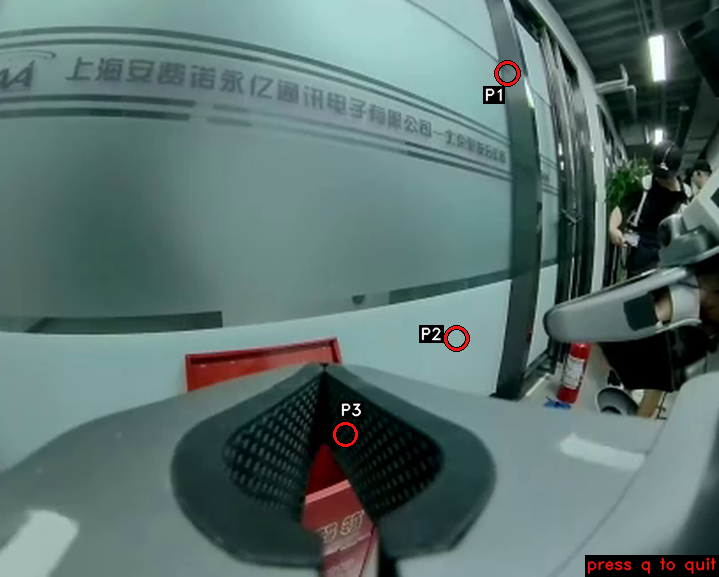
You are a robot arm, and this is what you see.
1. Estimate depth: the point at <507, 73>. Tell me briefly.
Roughly 950 millimetres.
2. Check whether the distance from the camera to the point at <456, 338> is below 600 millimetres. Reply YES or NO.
NO
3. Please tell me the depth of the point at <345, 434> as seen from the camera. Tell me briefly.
Somewhere near 100 millimetres.
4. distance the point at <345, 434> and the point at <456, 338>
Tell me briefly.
Looks like 1004 millimetres.
